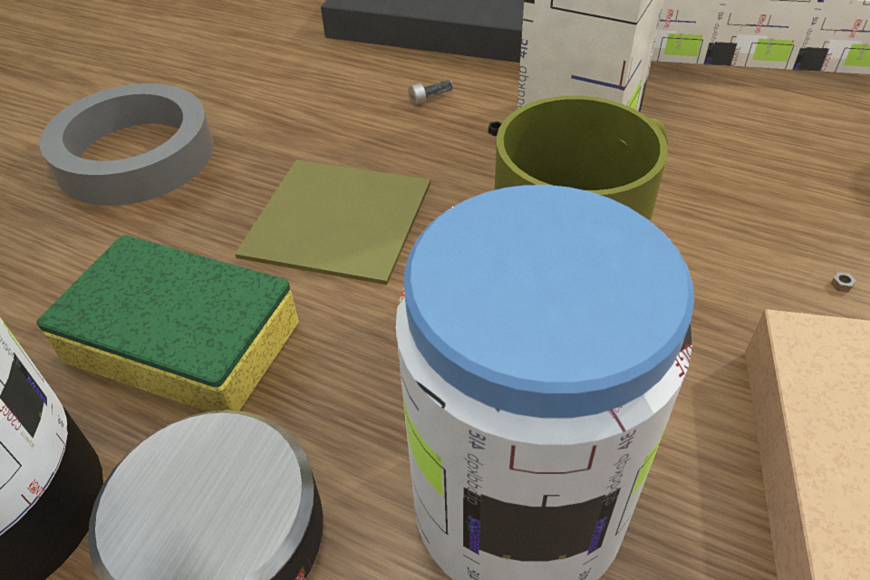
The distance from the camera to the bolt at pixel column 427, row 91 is 512 mm.
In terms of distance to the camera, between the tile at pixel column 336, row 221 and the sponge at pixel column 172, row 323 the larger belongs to the tile.
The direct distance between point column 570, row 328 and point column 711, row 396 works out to 185 mm.
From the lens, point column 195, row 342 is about 330 mm away.
